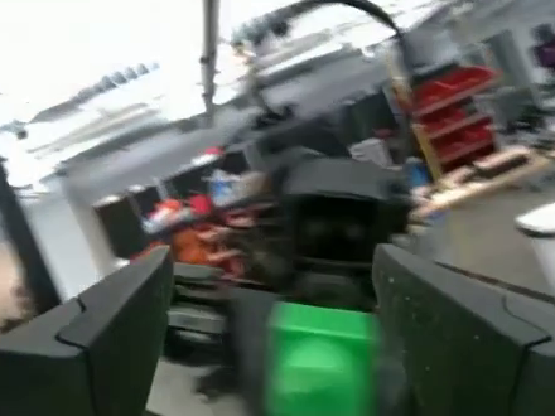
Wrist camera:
(1) sideways and vertical correction to aim the gripper at the green brick at x=322, y=353?
Solution: right: 1.8 cm, down: 3.8 cm
(2) Tell me how much farther the gripper must advance to line up with the green brick at x=322, y=353.
Solution: 0.8 cm
